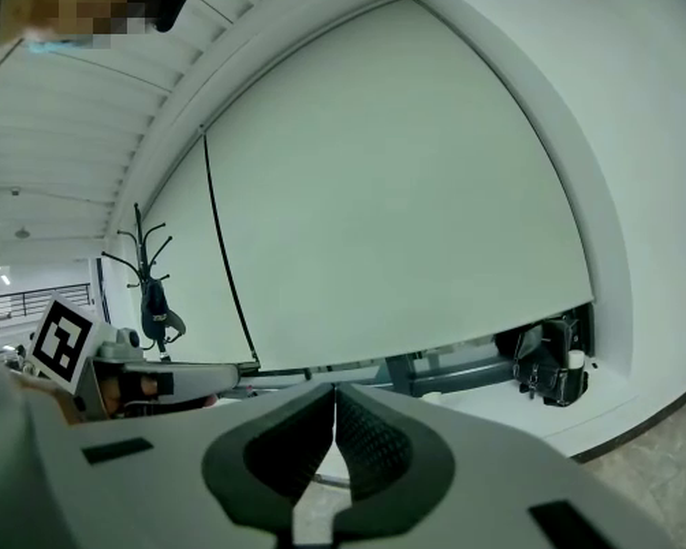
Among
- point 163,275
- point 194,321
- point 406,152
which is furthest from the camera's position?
point 163,275

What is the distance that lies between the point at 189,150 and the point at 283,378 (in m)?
2.19

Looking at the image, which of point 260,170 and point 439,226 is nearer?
point 439,226

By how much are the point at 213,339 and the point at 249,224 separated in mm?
919

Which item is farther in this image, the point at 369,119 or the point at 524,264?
the point at 369,119

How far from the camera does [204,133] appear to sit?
130.6cm

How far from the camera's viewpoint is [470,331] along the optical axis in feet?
2.34

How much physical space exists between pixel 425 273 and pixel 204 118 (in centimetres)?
196.9

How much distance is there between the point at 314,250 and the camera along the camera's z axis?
0.96 meters

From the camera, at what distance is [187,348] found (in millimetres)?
1571

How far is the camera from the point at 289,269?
3.382 feet

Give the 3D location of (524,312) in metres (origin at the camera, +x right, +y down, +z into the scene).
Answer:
(0.683, 0.133, 0.631)

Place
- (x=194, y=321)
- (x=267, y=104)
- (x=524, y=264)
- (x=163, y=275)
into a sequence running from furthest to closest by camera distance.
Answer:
(x=163, y=275) → (x=194, y=321) → (x=267, y=104) → (x=524, y=264)

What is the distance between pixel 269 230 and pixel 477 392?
4.250ft

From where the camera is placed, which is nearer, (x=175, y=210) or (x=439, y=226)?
(x=439, y=226)

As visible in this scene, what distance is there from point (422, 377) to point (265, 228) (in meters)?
1.16

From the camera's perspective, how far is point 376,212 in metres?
0.84

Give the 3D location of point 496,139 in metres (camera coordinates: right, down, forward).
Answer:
(0.598, -0.531, 0.627)

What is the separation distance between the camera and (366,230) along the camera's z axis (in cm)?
86.0

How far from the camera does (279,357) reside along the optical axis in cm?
109.8

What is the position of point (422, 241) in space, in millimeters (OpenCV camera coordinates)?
(310, -132, 774)

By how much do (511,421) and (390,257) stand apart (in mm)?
784

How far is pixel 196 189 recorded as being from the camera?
1360 mm
